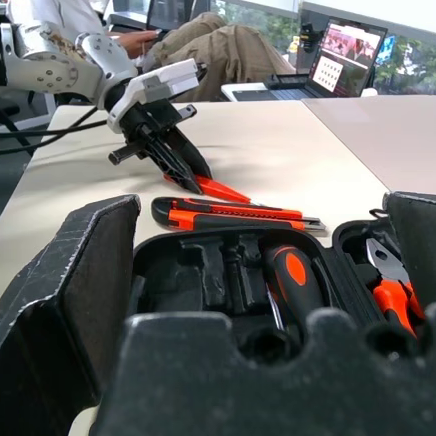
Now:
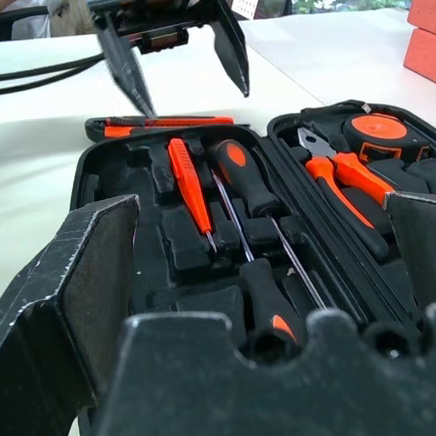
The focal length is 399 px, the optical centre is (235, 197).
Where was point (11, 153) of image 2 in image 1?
hidden
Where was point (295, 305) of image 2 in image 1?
out of view
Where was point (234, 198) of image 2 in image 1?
[289, 323]
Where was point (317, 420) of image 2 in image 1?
on the gripper
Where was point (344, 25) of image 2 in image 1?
[430, 109]
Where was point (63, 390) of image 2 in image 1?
on the gripper
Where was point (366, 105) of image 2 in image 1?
out of view
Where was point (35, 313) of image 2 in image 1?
on the gripper
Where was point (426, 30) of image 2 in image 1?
out of view
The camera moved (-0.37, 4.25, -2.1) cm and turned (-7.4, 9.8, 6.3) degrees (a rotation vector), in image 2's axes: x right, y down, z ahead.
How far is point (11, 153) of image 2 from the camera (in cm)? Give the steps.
Same point in image 1: hidden, so can't triangulate
Estimated depth ≈ 34.1 cm
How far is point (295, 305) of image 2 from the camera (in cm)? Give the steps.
Same point in image 1: out of view, so can't triangulate
Estimated depth ≈ 20.7 cm
